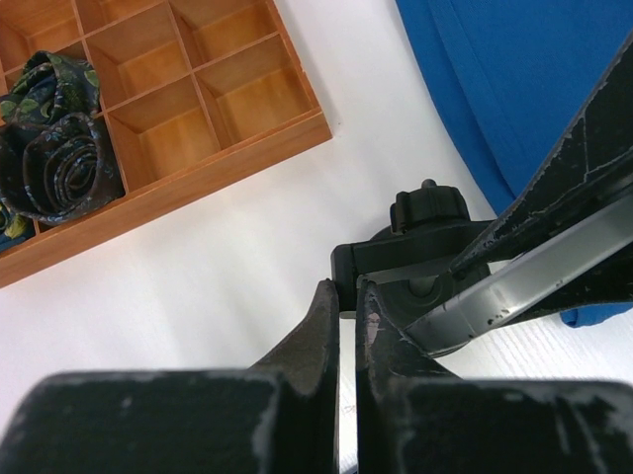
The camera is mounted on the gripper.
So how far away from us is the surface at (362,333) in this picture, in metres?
That's 0.098 m.

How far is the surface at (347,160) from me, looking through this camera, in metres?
The camera is 0.381 m from the surface at (347,160).

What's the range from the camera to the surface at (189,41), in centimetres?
It's 41.0 cm away.

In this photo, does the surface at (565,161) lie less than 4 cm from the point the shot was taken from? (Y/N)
N

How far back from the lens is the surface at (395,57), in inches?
Roughly 15.5 in from the viewpoint.

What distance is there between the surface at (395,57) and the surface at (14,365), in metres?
Roughly 0.445 m.

